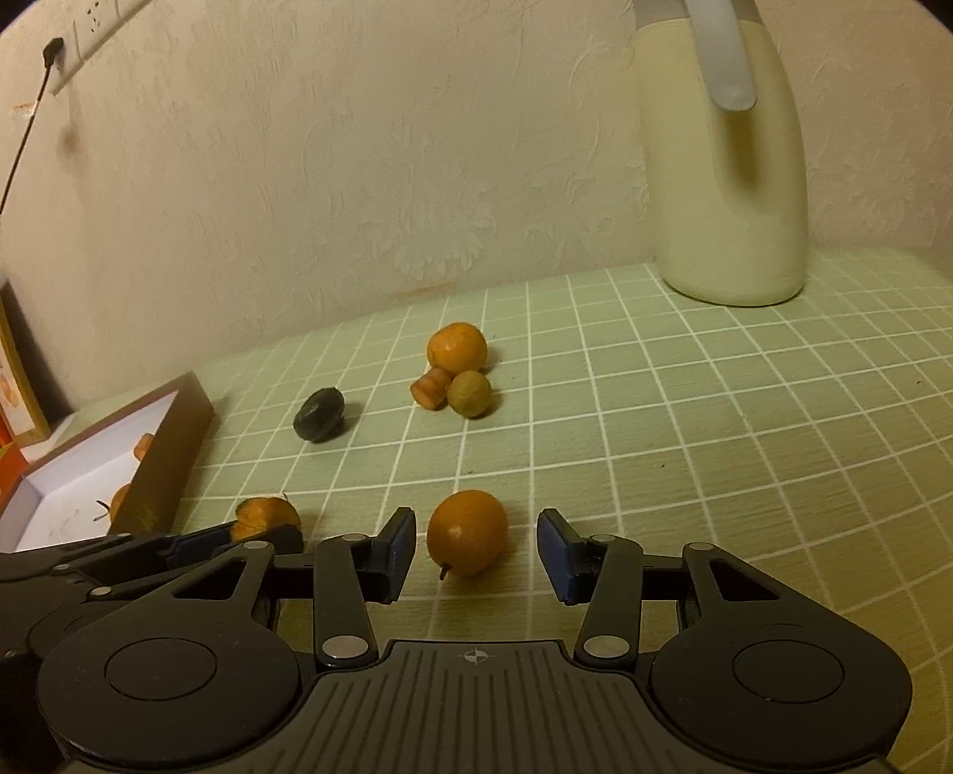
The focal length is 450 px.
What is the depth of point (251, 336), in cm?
49.2
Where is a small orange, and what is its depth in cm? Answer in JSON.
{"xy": [467, 531], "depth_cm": 16.1}
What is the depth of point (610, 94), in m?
0.308
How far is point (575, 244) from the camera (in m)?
0.401
